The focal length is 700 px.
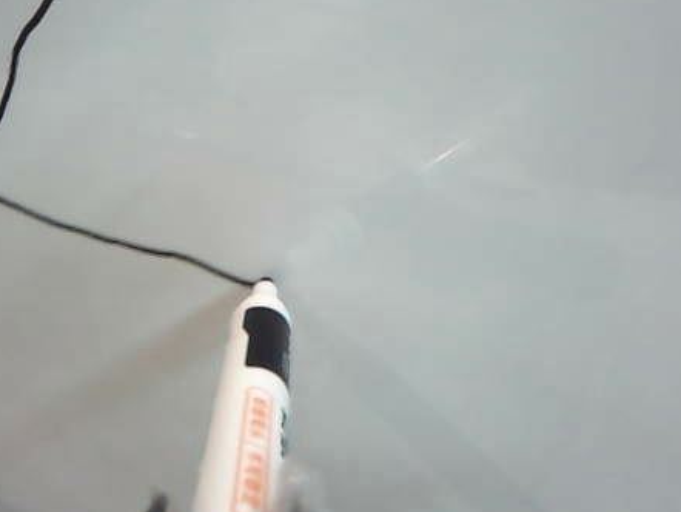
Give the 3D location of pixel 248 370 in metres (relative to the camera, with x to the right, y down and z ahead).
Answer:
(-0.018, 0.022, 0.137)

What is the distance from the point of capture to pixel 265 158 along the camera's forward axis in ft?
0.596

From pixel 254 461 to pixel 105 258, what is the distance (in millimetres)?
128

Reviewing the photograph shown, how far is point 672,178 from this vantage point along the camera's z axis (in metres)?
0.150

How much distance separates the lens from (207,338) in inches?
8.67

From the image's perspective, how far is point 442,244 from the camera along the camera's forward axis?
174 mm

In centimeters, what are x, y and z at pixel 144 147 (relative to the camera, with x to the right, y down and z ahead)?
(-5.6, -3.1, 19.5)

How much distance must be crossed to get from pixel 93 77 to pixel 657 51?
5.52 inches

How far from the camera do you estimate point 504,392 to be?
187 mm

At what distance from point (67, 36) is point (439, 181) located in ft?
0.359

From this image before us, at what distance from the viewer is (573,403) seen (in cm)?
18.1

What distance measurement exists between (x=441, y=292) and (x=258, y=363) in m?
0.059

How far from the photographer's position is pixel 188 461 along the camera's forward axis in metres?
0.254

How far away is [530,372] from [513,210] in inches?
1.72

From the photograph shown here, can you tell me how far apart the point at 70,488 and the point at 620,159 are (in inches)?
10.07

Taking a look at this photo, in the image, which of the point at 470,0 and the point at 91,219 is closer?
the point at 470,0

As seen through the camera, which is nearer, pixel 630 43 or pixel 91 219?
pixel 630 43

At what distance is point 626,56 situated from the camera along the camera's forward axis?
14.3 cm

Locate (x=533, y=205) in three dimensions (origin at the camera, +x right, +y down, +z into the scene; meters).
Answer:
(0.044, -0.011, 0.162)

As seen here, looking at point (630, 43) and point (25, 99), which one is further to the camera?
point (25, 99)

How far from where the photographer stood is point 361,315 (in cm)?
19.3
